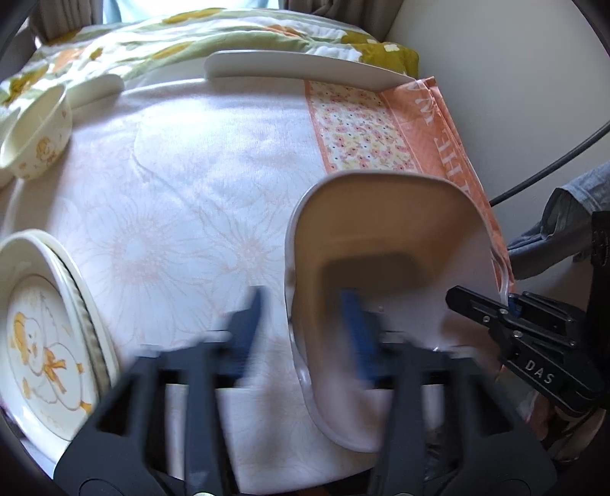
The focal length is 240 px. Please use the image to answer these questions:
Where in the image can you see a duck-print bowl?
(34, 141)

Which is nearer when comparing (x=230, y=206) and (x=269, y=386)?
(x=269, y=386)

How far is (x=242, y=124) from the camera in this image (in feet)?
0.622

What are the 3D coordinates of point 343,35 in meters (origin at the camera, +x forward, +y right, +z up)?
(0.648, 0.144, 0.759)

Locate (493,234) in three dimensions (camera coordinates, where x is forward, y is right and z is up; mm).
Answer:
(173, 181, 0)

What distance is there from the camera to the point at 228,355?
0.225ft

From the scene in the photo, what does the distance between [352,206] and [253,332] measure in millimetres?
90

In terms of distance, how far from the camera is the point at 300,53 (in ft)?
0.654

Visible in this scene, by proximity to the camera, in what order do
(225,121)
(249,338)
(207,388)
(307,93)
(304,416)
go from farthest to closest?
(307,93) > (225,121) > (304,416) > (249,338) > (207,388)

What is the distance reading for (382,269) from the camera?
167 millimetres

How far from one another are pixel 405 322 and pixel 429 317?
23mm

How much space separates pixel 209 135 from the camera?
7.00 inches

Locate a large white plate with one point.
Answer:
(41, 337)

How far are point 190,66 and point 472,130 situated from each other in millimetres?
843

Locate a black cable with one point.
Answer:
[555,166]

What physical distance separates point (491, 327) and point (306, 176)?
0.173 meters

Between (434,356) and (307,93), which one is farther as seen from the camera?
(307,93)

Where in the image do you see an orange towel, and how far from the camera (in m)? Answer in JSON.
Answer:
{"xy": [362, 126], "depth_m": 0.225}

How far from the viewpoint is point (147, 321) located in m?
0.119

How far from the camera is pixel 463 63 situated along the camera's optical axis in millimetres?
519

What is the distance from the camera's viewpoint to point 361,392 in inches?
5.18
